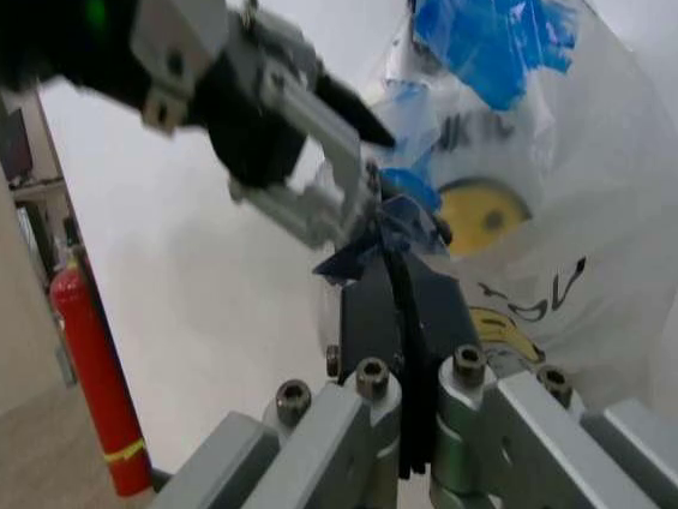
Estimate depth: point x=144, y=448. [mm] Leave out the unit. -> 914
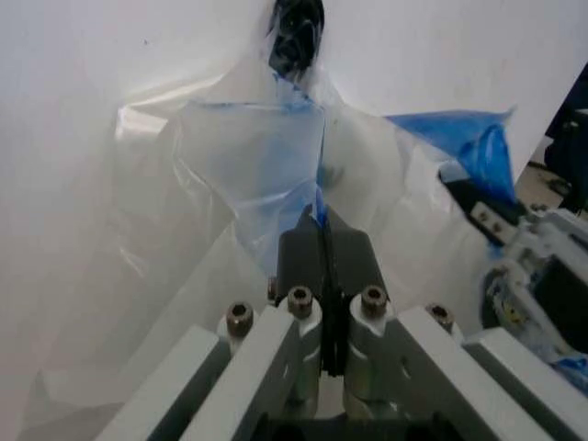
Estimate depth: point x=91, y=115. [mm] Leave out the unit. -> 254
